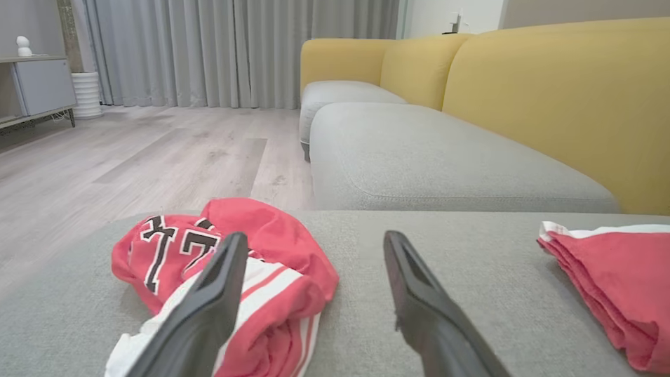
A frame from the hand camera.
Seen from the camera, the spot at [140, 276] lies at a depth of 23 centimeters.
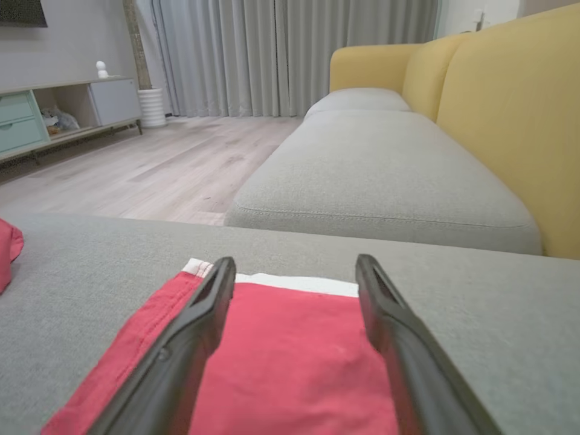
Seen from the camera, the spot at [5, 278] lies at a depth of 28 centimeters.
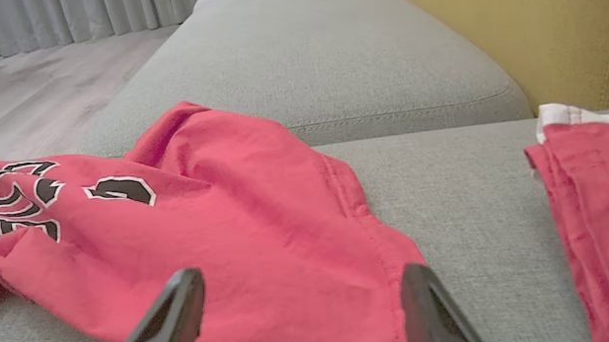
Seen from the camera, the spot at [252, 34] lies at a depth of 84 centimeters.
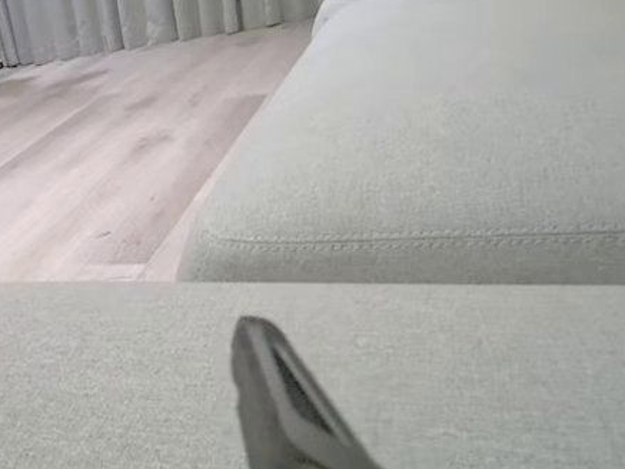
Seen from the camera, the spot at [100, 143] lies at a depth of 208 centimeters.
